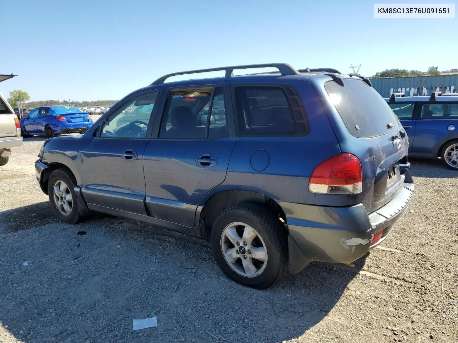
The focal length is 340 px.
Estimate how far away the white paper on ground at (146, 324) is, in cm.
272.4
